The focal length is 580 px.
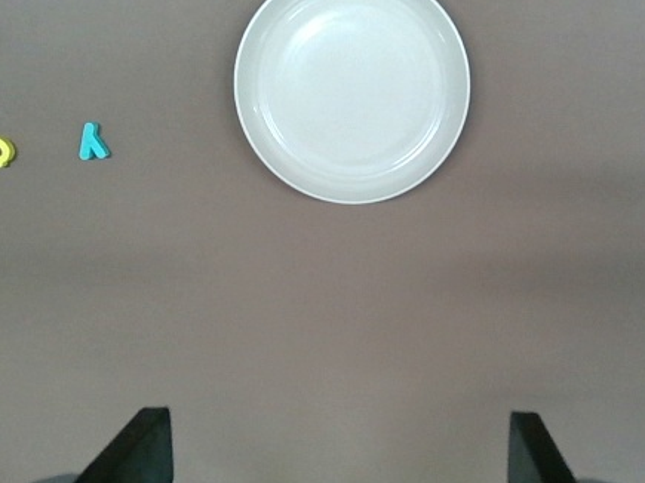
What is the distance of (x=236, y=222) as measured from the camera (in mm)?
554

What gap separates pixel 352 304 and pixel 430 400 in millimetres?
139

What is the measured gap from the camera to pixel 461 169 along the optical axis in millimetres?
516

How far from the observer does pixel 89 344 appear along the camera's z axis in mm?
613

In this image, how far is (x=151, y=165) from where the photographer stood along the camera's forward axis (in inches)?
21.32

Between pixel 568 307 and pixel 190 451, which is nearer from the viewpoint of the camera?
pixel 568 307

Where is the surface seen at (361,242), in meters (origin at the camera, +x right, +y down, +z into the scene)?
(0.038, 0.000, 0.549)

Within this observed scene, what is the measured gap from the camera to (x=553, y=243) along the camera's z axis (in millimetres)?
532

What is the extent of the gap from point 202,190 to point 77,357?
229mm

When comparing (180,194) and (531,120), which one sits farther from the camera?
(180,194)

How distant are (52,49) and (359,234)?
31.4 cm

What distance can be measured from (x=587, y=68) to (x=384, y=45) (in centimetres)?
18.0

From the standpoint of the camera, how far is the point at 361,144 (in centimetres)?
51.3

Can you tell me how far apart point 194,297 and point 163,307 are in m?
0.034

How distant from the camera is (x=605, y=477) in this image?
619mm

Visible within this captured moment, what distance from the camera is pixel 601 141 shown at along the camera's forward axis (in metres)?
0.495

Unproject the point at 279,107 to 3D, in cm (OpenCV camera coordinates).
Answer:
(-3.7, -11.8, 50.6)

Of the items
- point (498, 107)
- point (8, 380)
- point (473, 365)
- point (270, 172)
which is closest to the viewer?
point (498, 107)

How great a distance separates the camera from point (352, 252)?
554 mm

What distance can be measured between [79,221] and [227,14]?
0.242 metres

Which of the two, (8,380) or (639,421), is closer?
(639,421)

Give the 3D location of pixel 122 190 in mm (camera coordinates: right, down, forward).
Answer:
(-185, -48, 553)

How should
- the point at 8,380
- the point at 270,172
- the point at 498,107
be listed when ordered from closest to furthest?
the point at 498,107 < the point at 270,172 < the point at 8,380
